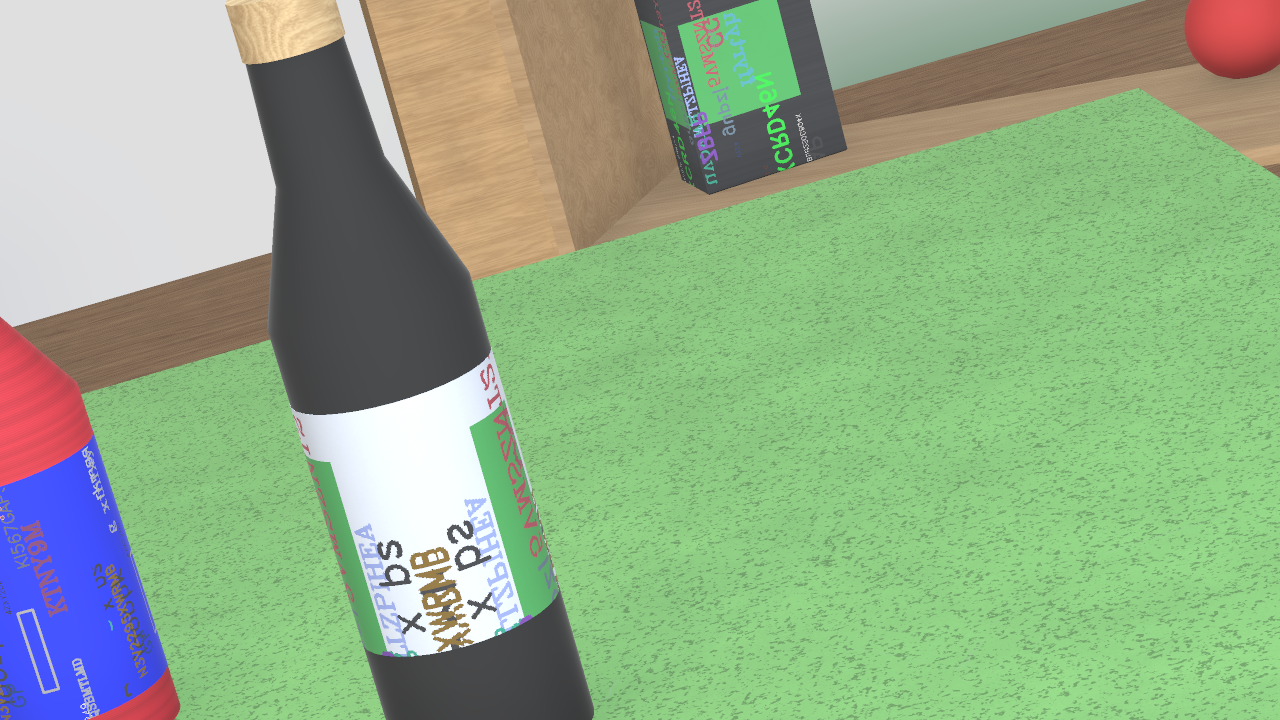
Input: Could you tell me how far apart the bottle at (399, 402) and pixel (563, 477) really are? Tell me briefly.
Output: Close to 28.9 centimeters.
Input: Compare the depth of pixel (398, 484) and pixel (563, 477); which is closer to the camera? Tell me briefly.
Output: Going with pixel (398, 484).
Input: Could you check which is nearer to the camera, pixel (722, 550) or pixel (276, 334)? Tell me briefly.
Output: Pixel (276, 334), it seems.
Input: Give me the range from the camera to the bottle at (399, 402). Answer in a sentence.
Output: It's 100.0 centimeters away.
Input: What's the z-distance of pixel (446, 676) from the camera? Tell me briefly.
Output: About 102.3 centimeters.
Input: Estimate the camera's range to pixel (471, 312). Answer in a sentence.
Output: Its depth is about 101.5 centimeters.
